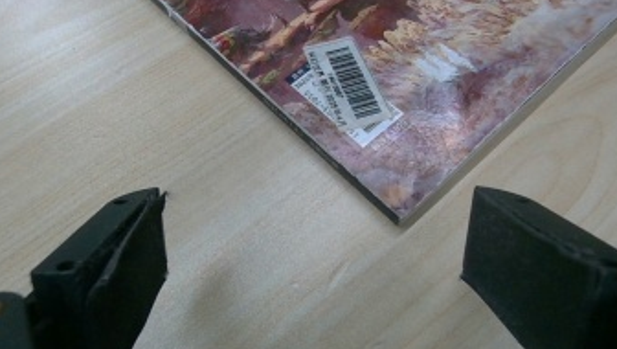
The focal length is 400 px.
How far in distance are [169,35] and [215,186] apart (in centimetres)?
7.5

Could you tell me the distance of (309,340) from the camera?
0.111 meters

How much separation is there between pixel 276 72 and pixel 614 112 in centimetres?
11.9

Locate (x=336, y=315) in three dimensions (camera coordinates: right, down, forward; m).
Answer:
(0.008, 0.040, 0.114)

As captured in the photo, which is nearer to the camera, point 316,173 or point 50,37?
point 316,173

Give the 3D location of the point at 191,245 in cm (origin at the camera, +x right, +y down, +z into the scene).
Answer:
(-3.7, 2.2, 12.4)

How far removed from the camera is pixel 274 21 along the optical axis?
0.158m

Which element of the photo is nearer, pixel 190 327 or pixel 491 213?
pixel 491 213

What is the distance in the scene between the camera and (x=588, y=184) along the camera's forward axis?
13.3cm

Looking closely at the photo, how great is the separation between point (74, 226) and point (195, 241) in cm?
4.2

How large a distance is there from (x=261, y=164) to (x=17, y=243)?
0.084 meters

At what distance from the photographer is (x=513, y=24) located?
0.156m

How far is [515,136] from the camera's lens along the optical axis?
14.1cm

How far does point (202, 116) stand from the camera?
0.146 metres

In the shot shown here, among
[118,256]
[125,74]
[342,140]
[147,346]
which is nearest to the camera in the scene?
[118,256]

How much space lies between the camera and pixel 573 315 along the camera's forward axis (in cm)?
6.5

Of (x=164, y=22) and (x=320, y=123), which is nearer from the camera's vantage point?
(x=320, y=123)

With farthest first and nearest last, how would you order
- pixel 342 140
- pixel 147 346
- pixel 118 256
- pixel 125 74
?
pixel 125 74, pixel 342 140, pixel 147 346, pixel 118 256

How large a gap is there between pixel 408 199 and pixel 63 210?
114 mm

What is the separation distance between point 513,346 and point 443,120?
0.070 m

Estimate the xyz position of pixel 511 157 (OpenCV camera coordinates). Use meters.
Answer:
(0.068, -0.006, 0.137)

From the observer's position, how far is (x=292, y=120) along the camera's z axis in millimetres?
138

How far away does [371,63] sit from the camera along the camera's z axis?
148 millimetres
